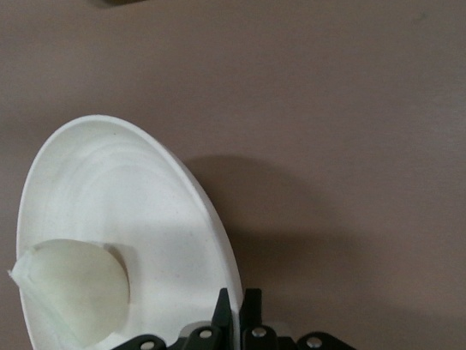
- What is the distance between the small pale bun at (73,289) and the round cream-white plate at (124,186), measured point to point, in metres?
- About 0.065 metres
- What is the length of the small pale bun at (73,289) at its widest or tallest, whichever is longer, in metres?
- About 0.073 metres
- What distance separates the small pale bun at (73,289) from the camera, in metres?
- About 0.186 metres
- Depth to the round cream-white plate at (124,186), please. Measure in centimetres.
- About 20.3 centimetres
